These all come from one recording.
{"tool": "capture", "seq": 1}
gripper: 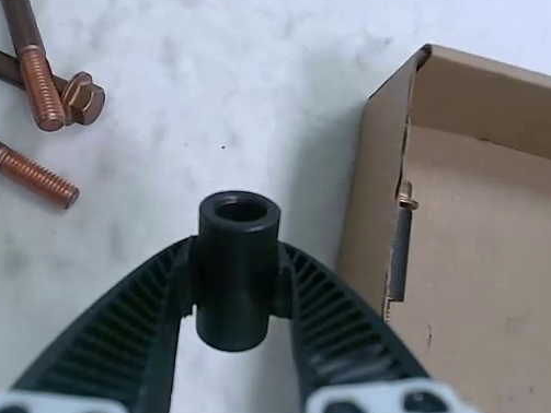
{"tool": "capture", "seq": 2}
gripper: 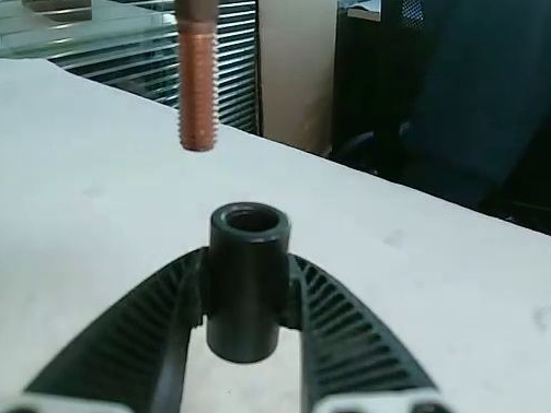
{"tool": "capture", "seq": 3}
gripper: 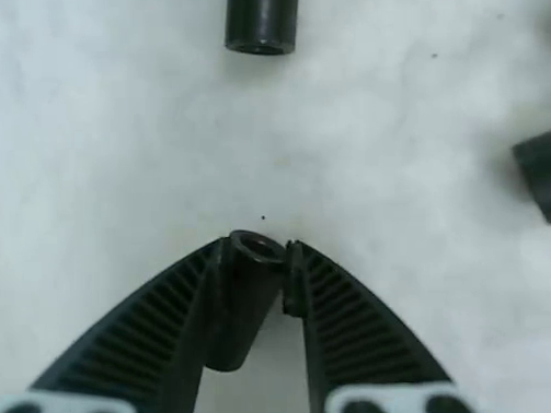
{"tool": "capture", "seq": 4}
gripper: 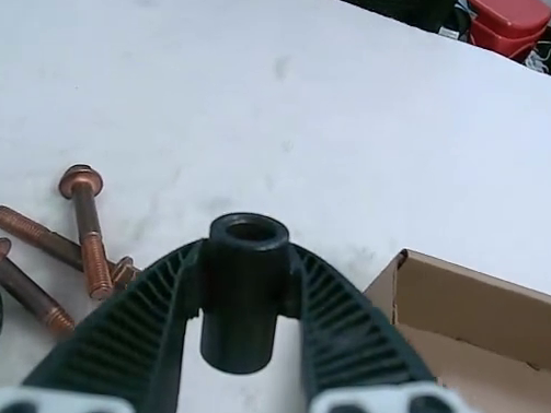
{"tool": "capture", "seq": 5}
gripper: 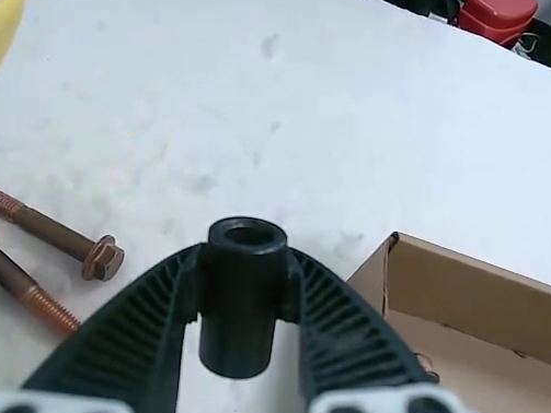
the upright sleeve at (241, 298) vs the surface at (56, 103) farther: The surface at (56, 103).
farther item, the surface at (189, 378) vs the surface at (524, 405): The surface at (524, 405).
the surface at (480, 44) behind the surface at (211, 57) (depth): 14 centimeters.
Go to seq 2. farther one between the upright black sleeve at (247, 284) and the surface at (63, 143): The surface at (63, 143).
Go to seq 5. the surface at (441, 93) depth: 40 centimeters.
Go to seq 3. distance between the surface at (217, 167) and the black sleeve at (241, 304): 4 centimeters.
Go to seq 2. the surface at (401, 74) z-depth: 65 centimeters.
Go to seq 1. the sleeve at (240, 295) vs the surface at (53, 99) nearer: The sleeve at (240, 295).
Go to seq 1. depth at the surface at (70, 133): 19 centimeters.
